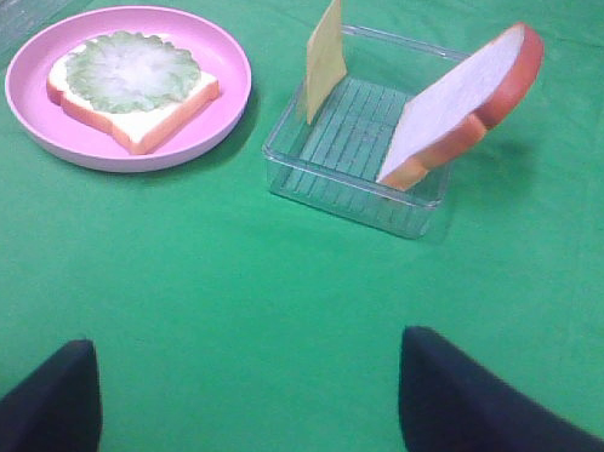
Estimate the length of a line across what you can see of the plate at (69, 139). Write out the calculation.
Physical span: about 20.1 cm
Edge pixels: (5, 89), (250, 89)
Span in the image = 250 - 5 = 245 px
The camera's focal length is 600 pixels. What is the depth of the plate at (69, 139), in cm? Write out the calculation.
Distance from the camera = focal length * physical span / span in the image = 600 * 20.1 / 245 = 49.2 cm
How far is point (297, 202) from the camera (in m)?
0.471
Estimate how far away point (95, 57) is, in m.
0.536
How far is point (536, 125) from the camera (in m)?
0.548
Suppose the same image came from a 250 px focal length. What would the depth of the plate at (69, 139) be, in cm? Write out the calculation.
Distance from the camera = focal length * physical span / span in the image = 250 * 20.1 / 245 = 20.5 cm
